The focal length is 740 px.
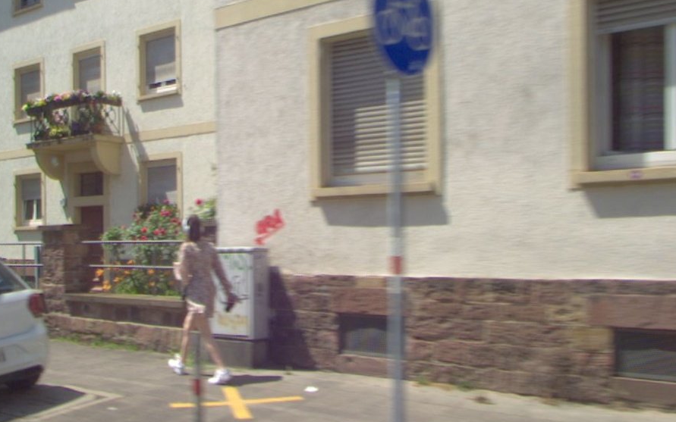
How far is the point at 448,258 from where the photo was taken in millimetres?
7291

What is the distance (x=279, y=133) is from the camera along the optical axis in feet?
27.5

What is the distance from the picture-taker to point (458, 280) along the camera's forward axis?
7154 mm

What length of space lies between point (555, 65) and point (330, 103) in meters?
2.38

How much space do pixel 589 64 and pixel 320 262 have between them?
3183 millimetres

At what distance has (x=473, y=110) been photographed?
7.21m

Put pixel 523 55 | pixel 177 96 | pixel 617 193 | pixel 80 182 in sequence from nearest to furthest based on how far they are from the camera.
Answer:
1. pixel 617 193
2. pixel 523 55
3. pixel 177 96
4. pixel 80 182

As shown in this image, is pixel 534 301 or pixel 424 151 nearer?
pixel 534 301

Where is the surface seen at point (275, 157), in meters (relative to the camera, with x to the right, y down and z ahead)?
(-0.73, -0.58, 8.41)

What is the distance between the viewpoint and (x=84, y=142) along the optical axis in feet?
60.1

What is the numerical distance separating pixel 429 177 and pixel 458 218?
57 cm

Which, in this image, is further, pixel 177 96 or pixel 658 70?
pixel 177 96

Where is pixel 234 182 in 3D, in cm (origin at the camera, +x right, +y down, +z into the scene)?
(-123, -32, 871)

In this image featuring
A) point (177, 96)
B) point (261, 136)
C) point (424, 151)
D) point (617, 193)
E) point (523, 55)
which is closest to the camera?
point (617, 193)

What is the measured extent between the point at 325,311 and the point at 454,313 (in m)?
1.43

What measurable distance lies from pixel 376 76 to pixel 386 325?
8.17 ft

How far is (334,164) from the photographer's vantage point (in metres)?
8.15

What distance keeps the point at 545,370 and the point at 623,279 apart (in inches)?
38.4

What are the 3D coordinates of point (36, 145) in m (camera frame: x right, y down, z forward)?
(-7.91, -1.69, 18.82)

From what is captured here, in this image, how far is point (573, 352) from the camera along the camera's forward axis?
6603mm

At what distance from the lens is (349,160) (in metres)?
8.06

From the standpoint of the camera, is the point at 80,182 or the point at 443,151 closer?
the point at 443,151

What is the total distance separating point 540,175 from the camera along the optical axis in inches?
270
